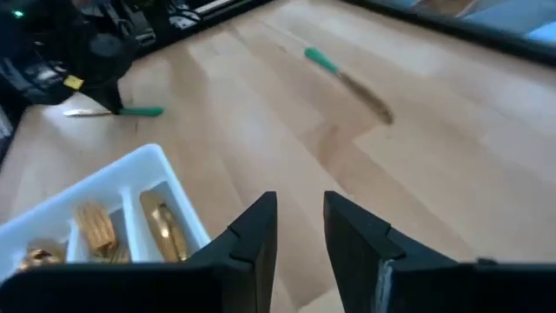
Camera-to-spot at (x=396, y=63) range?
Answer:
406 mm
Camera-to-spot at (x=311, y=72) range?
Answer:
444 mm
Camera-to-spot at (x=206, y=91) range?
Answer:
482 mm
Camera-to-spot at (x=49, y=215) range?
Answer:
300 mm
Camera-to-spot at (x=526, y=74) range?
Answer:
330 mm
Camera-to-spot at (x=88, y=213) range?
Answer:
306 mm
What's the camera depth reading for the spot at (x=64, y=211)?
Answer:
305 mm
